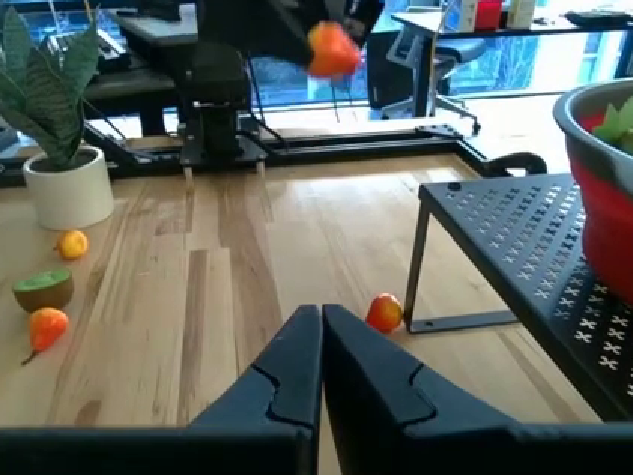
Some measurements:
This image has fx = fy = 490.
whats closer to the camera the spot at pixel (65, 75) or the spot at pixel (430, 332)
spot at pixel (430, 332)

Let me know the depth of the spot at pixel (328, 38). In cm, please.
28.0

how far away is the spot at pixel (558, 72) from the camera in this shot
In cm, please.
374.5

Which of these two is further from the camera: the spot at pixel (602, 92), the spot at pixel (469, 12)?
spot at pixel (469, 12)

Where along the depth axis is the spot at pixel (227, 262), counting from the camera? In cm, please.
51.8

